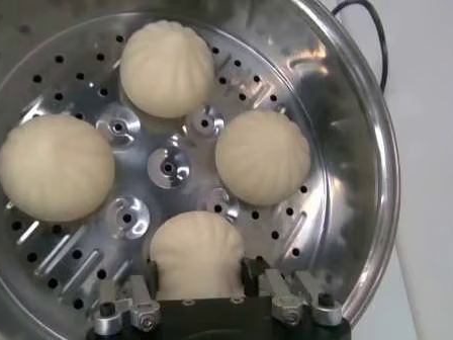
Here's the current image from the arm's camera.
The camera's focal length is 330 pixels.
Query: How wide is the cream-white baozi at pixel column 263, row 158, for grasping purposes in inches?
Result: 2.7 inches
